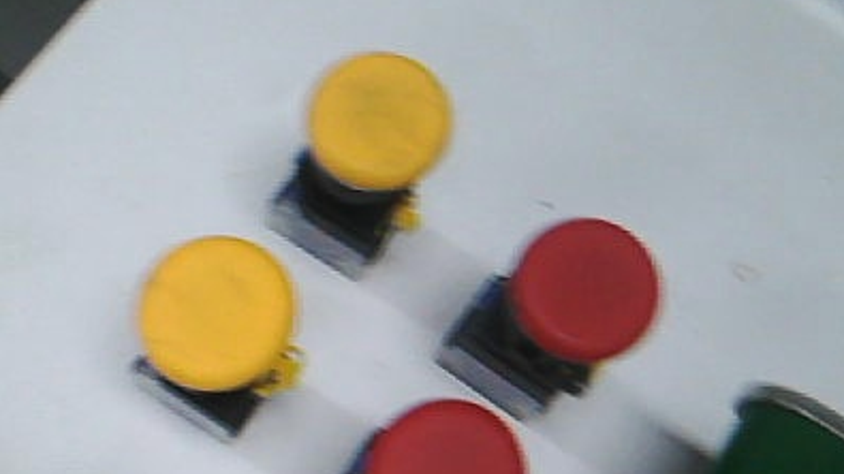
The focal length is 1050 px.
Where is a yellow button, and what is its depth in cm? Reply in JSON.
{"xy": [379, 127], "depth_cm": 26.2}
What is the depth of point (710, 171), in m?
0.357
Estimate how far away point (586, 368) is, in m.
0.289
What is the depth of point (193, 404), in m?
0.282
